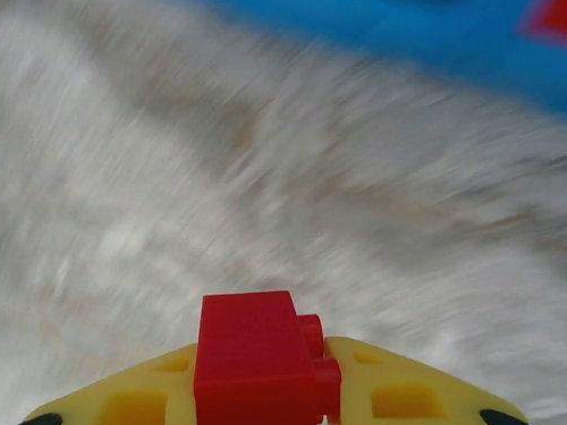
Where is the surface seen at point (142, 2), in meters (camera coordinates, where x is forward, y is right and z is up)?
(0.242, -0.080, 0.119)

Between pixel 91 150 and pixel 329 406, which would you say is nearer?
pixel 329 406

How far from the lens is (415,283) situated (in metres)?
0.227

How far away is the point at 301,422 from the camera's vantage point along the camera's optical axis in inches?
2.71

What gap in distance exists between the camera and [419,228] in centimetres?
22.9

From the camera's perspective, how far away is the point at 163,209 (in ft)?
0.759

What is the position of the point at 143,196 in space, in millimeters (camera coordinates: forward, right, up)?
(232, -75, 9)

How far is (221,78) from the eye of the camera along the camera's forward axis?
9.35 inches

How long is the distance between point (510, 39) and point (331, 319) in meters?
0.147

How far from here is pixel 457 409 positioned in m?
0.064

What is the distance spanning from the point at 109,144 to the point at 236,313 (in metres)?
0.180

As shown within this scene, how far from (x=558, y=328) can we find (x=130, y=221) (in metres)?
0.222

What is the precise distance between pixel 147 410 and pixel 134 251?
16.9 centimetres

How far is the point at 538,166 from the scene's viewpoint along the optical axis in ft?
0.760

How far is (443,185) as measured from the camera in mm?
231

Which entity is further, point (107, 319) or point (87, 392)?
point (107, 319)

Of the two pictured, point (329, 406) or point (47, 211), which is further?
point (47, 211)

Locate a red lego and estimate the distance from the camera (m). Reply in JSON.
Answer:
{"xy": [262, 376], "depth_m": 0.067}
